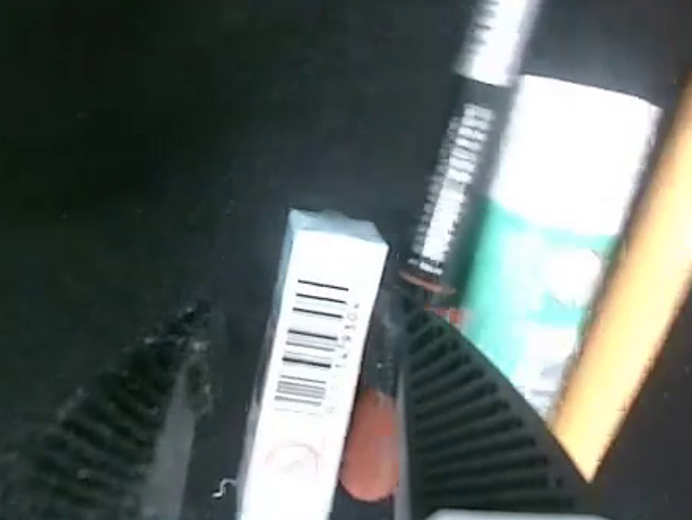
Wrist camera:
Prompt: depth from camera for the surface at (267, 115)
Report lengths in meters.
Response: 0.123 meters

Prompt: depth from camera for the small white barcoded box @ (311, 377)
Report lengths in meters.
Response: 0.124 meters

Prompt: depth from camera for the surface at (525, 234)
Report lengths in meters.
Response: 0.121 meters

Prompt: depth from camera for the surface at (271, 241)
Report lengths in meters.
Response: 0.131 meters

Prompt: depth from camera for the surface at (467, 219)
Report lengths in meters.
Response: 0.125 meters

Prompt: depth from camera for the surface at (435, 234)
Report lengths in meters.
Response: 0.126 meters

